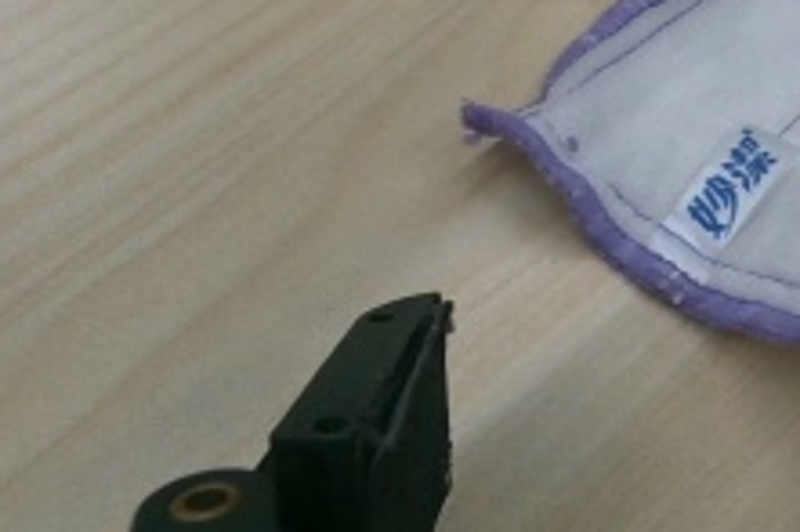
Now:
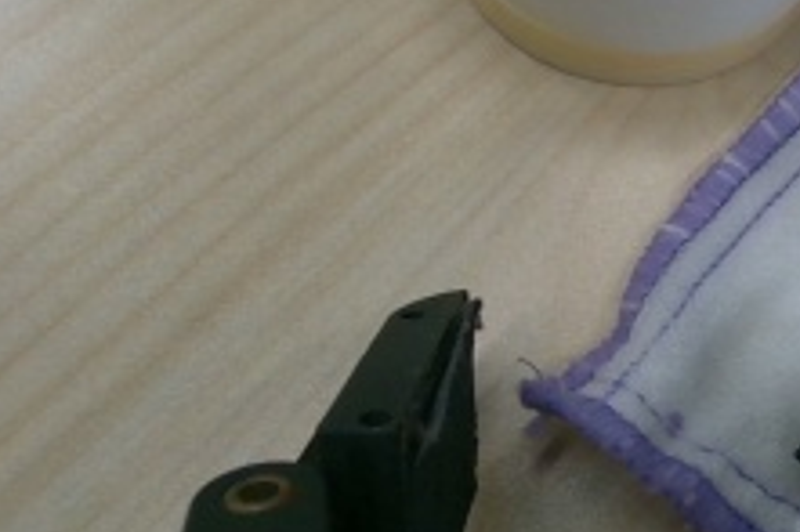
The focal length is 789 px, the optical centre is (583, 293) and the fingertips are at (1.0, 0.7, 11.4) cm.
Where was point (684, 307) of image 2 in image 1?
[587, 81]
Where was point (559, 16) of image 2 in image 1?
out of view
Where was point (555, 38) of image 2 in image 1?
out of view
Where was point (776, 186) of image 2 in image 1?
[667, 18]
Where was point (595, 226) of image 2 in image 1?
[529, 39]
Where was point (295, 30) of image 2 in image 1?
out of view
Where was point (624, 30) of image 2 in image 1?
out of view
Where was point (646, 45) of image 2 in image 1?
out of view
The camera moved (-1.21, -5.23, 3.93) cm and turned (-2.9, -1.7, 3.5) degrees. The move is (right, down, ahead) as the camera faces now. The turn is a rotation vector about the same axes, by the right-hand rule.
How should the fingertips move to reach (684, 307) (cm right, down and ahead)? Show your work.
In image 1: (587, 81)
Lens distortion: small
Without the rotation = (587, 81) rotated by (2.9, 1.7, -3.5) degrees = (596, 37)
Parallax in y = 37 − 307 = -270 px
Pixels from centre = 37 − 293 = -256 px
Depth = (focal length × move down − pixels from centre × move ahead) ÷ parallax = (789 × (-5.23) − (-256) × 3.93) ÷ (-270) = (-4126.47 − (-1006.08)) ÷ (-270) = -3120.39 ÷ (-270) = 11.6 cm
Right of the camera = (x − centre x) × depth ÷ focal length = (684 − 583) × 11.6 ÷ 789 = 1.5 cm
Down from the camera = (y − centre y) × depth ÷ focal length = (307 − 293) × 11.6 ÷ 789 = 0.2 cm
Offset = (right, down, depth) − fingertips = (1.5, 0.2, 11.6) − (1.0, 0.7, 11.4) = (0.5, -0.5, 0.2) cm
Between the fingers? yes
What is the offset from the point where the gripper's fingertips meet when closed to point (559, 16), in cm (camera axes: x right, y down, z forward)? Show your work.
In image 1: out of view, so can't triangulate
Depth by eye ≈ 12.2 cm
Right of the camera = (x − centre x) × depth ÷ focal length = (559 − 583) × 12.2 ÷ 789 = -0.4 cm
Down from the camera = (y − centre y) × depth ÷ focal length = (16 − 293) × 12.2 ÷ 789 = -4.3 cm
Offset = (right, down, depth) − fingertips = (-0.4, -4.3, 12.2) − (1.0, 0.7, 11.4) = (-1.4, -5.0, 0.8) cm
Between the fingers? no
